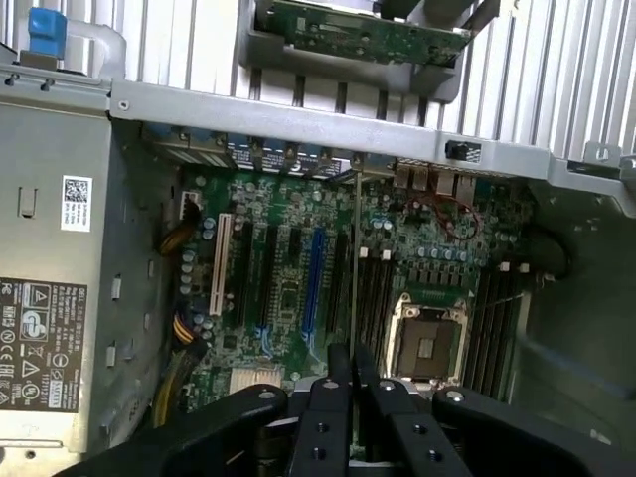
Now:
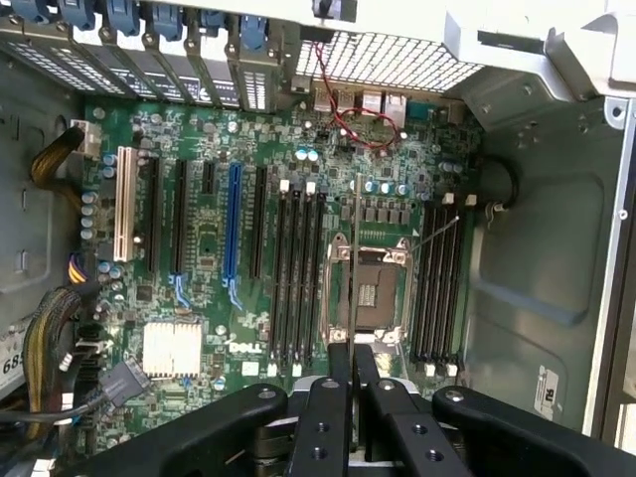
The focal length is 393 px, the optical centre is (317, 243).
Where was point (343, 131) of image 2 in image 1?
[416, 204]
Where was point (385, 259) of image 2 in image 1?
[443, 317]
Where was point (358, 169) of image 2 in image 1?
[424, 236]
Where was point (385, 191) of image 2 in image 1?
[448, 257]
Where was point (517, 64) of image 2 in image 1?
[597, 187]
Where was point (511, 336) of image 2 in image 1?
[557, 394]
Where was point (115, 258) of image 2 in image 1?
[210, 313]
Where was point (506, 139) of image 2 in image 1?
[562, 220]
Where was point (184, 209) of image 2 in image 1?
[270, 268]
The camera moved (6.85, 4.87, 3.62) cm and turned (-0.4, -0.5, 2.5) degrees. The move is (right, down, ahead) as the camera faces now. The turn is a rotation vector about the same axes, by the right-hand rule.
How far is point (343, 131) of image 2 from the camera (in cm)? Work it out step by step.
Same point in image 1: (416, 204)
Lens distortion: small
Without the rotation = (416, 204) rotated by (0.4, 0.5, -2.5) degrees = (418, 197)
Parallax in x = 418 - 343 = 75 px
Pixels from centre = 418 - 317 = 101 px
Depth = (focal length × move right - pixels from centre × move ahead) / parallax = (393 × 6.85 - 101 × 3.62) / 75 = (2692.05 - 365.62) / 75 = 2326.43 / 75 = 31.0 cm
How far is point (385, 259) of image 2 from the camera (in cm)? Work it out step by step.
Same point in image 1: (443, 317)
Lens distortion: small
Without the rotation = (443, 317) rotated by (0.4, 0.5, -2.5) degrees = (450, 309)
Parallax in x = 450 - 385 = 65 px
Pixels from centre = 450 - 317 = 133 px
Depth = (focal length × move right - pixels from centre × move ahead) / parallax = (393 × 6.85 - 133 × 3.62) / 65 = (2692.05 - 481.46) / 65 = 2210.59 / 65 = 34.0 cm
